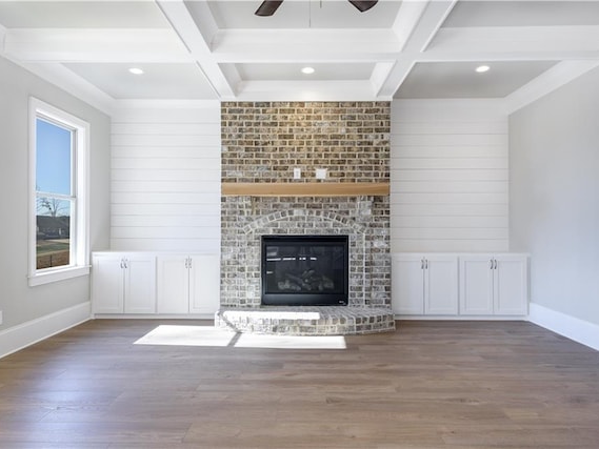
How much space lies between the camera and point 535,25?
10.9 feet

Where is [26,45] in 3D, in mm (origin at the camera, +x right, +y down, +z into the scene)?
(-2398, -1575, 3468)

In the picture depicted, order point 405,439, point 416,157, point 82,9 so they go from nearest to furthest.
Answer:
point 405,439, point 82,9, point 416,157

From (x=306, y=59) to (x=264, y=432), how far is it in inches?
116

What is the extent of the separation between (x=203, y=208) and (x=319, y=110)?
1997 mm

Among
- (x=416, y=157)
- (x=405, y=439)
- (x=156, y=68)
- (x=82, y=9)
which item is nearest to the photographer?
(x=405, y=439)

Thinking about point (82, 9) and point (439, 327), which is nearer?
point (82, 9)

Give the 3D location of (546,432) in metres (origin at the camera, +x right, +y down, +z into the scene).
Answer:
(1.41, 1.19, 2.22)

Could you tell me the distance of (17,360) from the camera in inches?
133

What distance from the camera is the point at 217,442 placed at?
6.97 feet

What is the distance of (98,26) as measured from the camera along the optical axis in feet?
11.0

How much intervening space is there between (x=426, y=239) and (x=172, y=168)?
3.55 meters

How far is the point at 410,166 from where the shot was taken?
207 inches

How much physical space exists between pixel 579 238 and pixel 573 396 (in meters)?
1.87

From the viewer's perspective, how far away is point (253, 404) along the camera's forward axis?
2.56m

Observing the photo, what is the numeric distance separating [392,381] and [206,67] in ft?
10.7

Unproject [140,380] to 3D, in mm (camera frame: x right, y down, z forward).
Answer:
(-1197, 1174, 2963)

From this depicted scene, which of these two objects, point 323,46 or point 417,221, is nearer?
point 323,46

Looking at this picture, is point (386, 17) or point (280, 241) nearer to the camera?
point (386, 17)

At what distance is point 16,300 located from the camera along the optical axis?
3.66 metres

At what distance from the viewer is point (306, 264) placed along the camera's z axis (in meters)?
4.81

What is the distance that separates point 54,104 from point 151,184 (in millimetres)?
1450

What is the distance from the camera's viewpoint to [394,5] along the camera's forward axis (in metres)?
3.04
